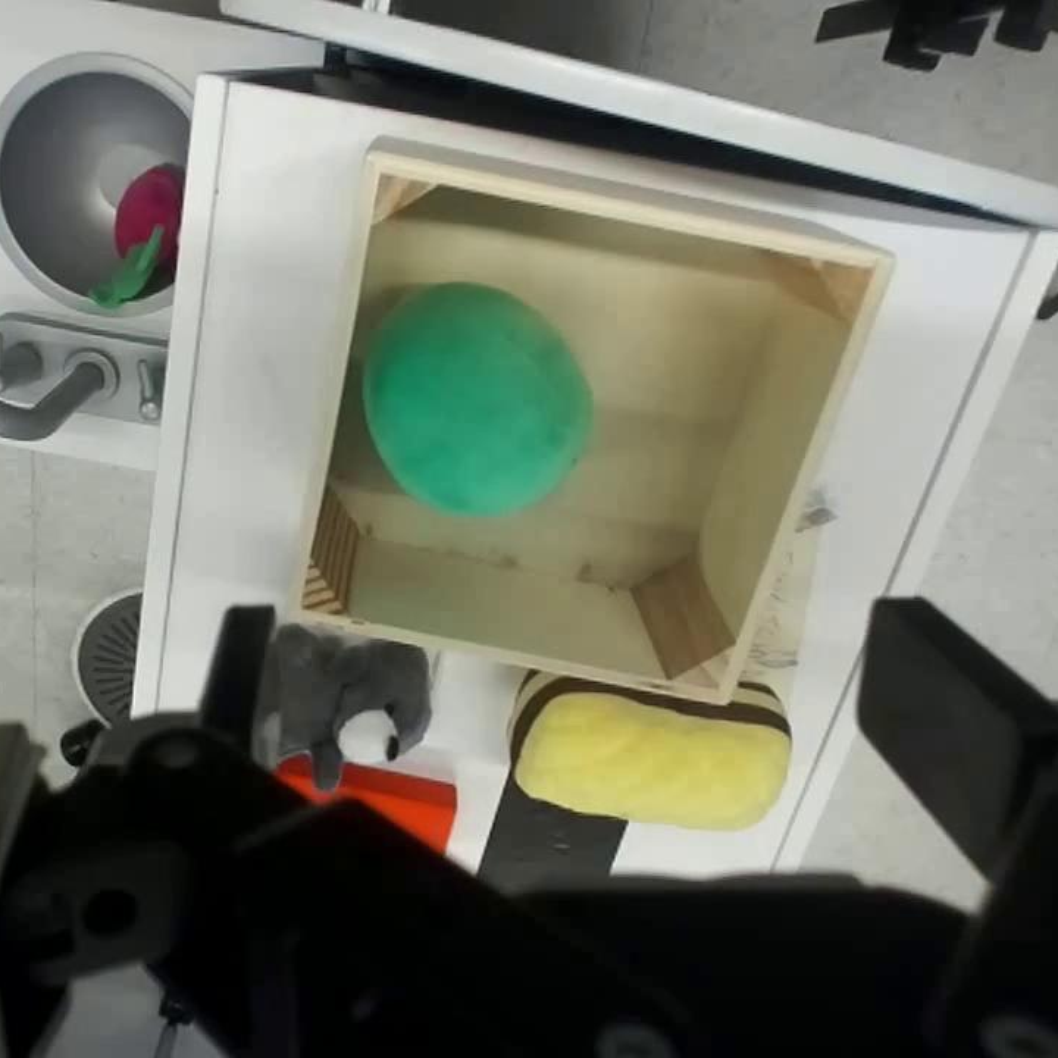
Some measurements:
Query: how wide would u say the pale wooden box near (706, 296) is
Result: 14.5 cm
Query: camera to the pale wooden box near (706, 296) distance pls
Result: 32.4 cm
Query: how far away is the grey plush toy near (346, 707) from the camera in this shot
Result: 36.4 cm
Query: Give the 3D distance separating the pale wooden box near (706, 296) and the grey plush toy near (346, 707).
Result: 17.5 cm
